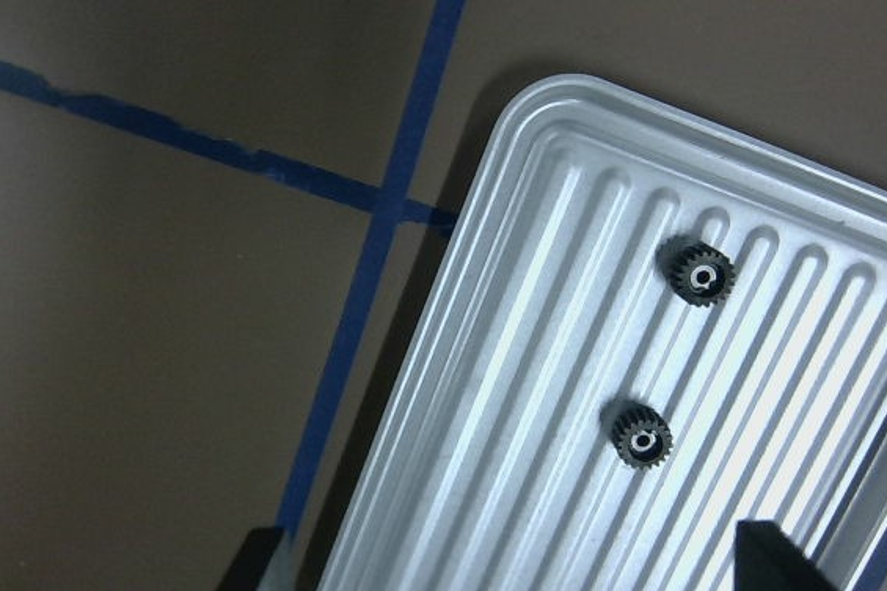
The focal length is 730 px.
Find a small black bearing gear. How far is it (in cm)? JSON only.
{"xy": [641, 434], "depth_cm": 28.3}
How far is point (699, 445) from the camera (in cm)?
28.8
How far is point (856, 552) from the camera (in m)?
0.29
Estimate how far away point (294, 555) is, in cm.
29.9
